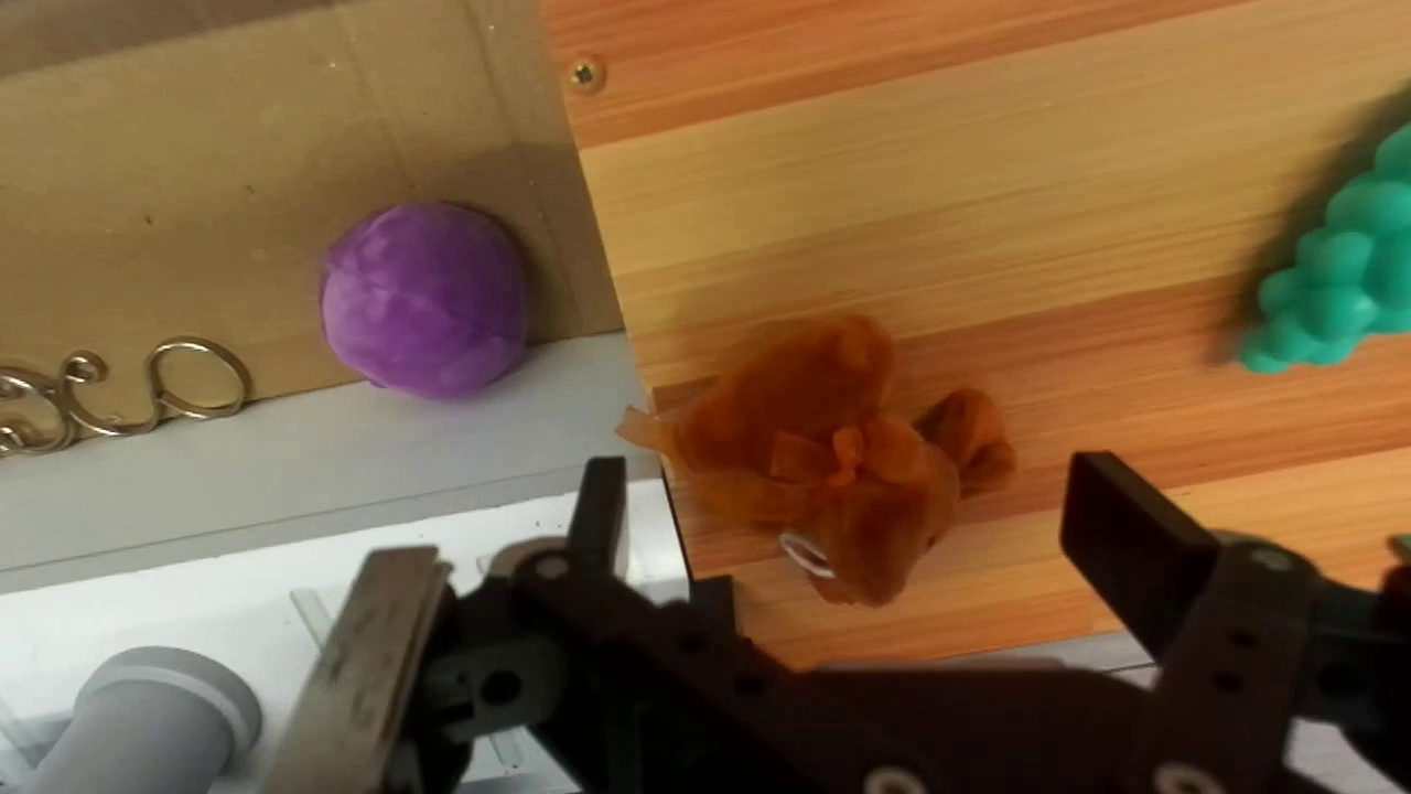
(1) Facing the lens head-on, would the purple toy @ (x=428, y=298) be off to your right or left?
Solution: Right
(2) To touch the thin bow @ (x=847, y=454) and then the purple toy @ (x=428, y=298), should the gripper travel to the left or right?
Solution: Left
